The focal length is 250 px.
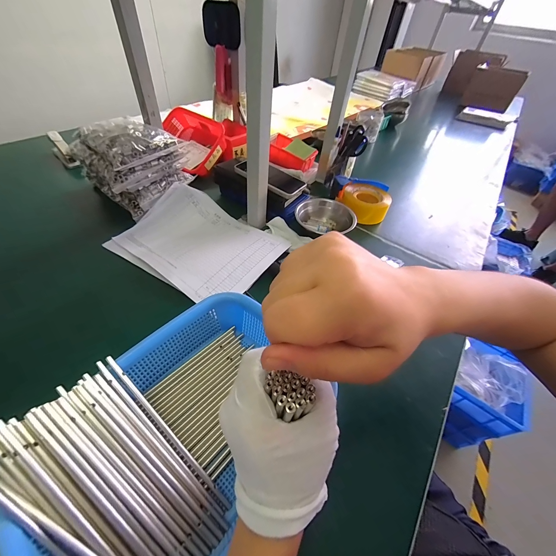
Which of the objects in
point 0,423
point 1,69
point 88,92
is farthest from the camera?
point 88,92

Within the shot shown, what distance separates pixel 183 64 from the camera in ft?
5.42

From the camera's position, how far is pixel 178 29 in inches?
60.93

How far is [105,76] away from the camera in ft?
4.36

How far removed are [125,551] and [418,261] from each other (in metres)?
0.59

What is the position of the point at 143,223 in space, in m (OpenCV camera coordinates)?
(-0.282, -0.114, 0.531)

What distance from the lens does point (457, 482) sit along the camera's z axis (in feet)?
2.72

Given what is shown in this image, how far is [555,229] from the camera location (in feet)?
5.27

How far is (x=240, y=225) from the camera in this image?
1.838 feet

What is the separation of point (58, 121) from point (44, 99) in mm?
98

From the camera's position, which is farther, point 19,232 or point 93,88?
point 93,88

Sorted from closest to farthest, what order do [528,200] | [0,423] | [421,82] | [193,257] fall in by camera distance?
[0,423], [193,257], [421,82], [528,200]

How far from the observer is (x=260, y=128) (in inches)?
16.20

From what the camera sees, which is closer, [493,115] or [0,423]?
[0,423]

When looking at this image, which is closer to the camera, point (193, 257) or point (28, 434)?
point (28, 434)

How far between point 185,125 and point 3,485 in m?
0.79

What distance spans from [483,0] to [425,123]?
26.43 inches

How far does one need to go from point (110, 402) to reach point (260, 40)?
467 millimetres

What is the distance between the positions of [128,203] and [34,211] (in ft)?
0.67

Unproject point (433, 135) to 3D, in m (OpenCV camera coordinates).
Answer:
(1.133, -1.043, 1.855)

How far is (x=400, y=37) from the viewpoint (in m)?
1.86

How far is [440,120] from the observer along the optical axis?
1.76 m

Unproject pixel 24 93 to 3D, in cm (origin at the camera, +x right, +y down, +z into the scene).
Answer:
(-115.9, -84.3, 116.2)
